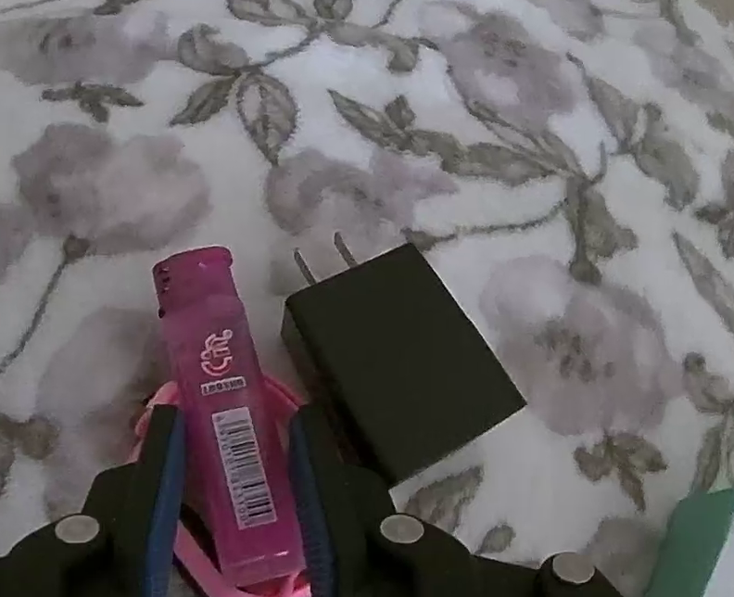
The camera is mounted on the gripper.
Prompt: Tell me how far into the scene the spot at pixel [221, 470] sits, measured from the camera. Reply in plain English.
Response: Depth: 11.6cm.

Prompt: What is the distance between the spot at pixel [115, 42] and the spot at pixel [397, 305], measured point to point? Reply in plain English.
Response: Roughly 14.7cm.

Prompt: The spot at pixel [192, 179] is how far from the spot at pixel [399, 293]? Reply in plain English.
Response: Roughly 7.7cm in a straight line.

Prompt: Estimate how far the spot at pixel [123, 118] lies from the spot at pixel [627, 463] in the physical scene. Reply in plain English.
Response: My estimate is 20.0cm.

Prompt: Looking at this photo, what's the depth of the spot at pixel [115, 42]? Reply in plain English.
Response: Its depth is about 18.4cm.

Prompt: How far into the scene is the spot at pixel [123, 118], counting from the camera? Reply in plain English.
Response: Depth: 17.2cm.

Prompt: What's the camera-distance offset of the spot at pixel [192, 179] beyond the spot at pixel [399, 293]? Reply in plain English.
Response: Around 3.0cm, I think.

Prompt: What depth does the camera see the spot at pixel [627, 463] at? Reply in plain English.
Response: I'd say 16.3cm.

